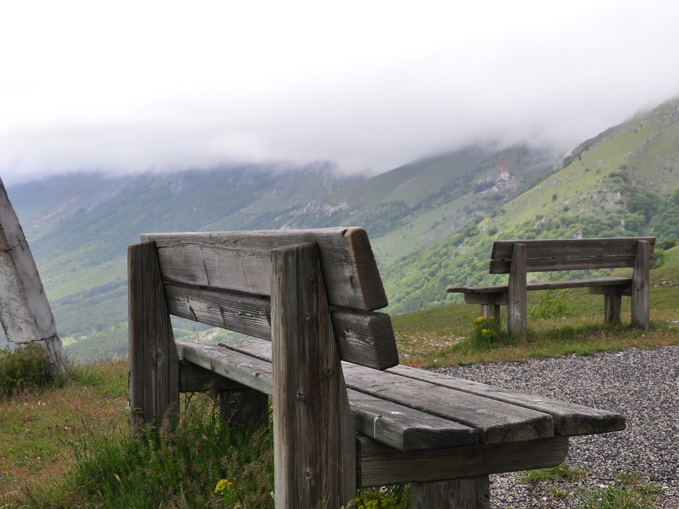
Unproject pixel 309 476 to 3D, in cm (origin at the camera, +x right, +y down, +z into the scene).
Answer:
(-10, 74, 222)

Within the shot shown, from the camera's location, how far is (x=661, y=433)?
492cm

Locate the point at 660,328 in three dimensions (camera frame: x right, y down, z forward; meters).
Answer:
(5.20, 1.21, 10.49)

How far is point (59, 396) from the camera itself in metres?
7.42

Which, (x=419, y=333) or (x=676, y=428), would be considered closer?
(x=676, y=428)

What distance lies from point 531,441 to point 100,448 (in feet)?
8.03

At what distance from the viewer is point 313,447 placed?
2227 millimetres

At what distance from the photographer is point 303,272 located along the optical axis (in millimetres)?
2176

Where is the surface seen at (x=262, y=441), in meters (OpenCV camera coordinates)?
(-0.40, 0.99, 3.52)

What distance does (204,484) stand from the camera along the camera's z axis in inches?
133

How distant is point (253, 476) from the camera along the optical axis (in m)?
3.09

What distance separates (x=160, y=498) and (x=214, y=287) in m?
1.18

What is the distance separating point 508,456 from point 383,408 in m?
0.49

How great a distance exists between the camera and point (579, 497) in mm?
3647

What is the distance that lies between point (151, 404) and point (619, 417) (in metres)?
2.48

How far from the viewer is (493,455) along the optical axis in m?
2.40

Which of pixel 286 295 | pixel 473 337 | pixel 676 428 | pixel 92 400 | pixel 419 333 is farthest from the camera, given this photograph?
pixel 419 333

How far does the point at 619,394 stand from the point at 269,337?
4996mm

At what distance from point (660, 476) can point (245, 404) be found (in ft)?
8.41

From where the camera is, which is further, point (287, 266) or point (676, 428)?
point (676, 428)

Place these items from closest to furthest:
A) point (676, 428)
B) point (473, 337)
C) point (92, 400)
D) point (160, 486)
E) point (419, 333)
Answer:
point (160, 486) → point (676, 428) → point (92, 400) → point (473, 337) → point (419, 333)

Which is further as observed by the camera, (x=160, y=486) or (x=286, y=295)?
(x=160, y=486)

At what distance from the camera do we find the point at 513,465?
2.44 meters
